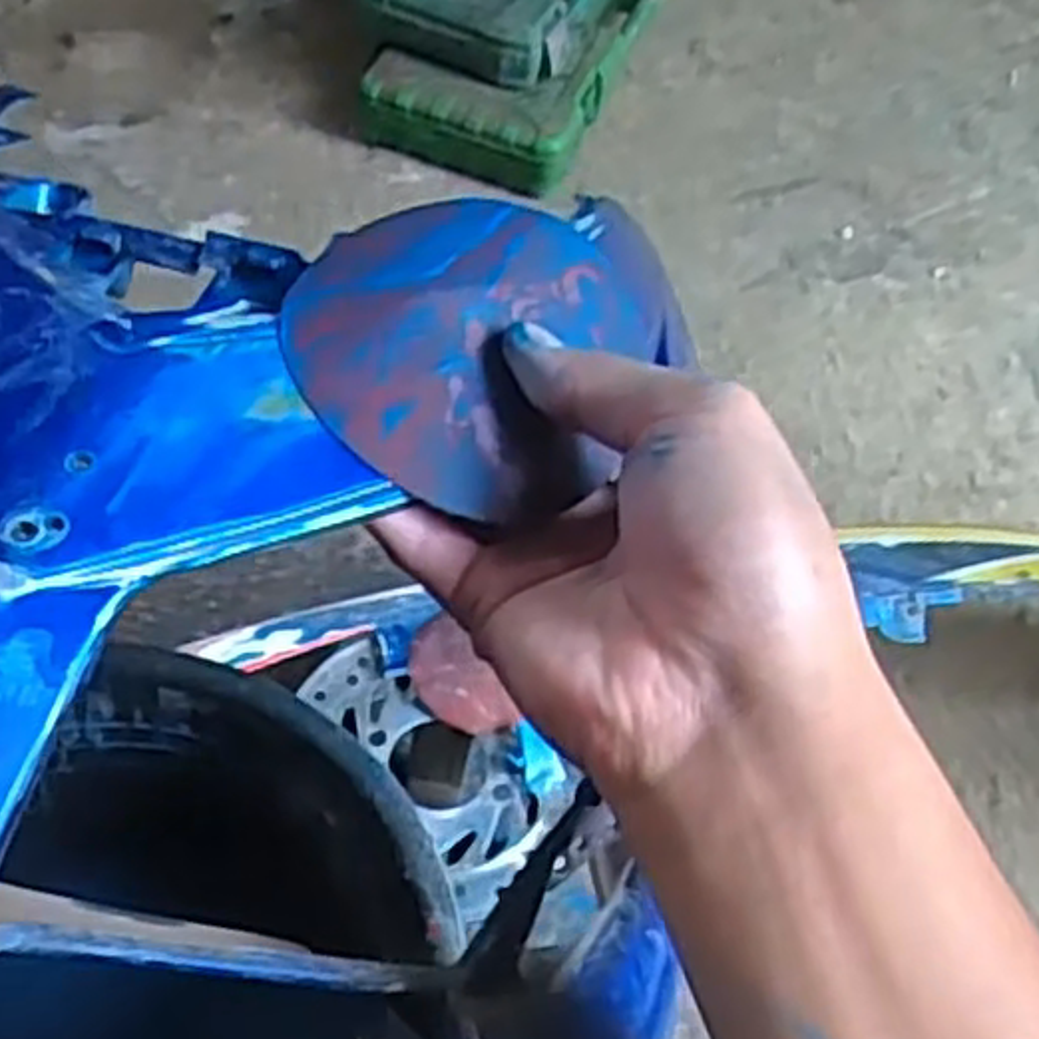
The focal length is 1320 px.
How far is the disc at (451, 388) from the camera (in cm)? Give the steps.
Endpoints: (282, 351), (690, 351)
Physical span ≈ 10.3 cm
Apparent span = 690 - 282 = 408 px
Depth = focal length · physical span / apparent span = 1320 · 10.3 / 408 = 33.3 cm
